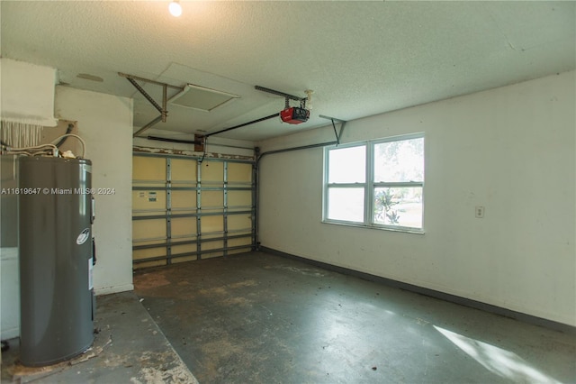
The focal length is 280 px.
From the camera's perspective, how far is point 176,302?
130 inches

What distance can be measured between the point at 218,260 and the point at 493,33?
5091mm

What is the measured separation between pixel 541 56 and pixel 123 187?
14.1 ft

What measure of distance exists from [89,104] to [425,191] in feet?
13.5

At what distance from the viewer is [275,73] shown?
2639mm

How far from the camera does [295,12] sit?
172cm

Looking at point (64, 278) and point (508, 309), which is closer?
point (64, 278)

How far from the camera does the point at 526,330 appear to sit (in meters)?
2.63

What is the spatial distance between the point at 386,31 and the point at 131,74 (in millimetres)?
2294

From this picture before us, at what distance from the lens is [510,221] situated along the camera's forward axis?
2.91 m

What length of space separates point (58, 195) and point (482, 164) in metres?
3.97

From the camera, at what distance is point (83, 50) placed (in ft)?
7.30

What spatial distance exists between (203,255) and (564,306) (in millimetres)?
5193

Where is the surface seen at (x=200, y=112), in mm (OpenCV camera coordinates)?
(-1222, -1109, 3900)

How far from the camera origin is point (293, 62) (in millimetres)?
2414

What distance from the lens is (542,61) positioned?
2.40 m

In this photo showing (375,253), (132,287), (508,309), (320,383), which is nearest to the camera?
(320,383)

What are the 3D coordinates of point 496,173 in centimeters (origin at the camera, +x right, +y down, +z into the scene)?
(223, -20, 300)

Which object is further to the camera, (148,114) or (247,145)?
(247,145)

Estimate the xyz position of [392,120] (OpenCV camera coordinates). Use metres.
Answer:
(1.46, -0.99, 3.89)

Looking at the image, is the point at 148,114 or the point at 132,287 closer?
the point at 132,287

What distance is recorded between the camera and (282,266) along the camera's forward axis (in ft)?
16.3

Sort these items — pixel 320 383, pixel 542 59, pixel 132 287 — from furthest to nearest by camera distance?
pixel 132 287 → pixel 542 59 → pixel 320 383
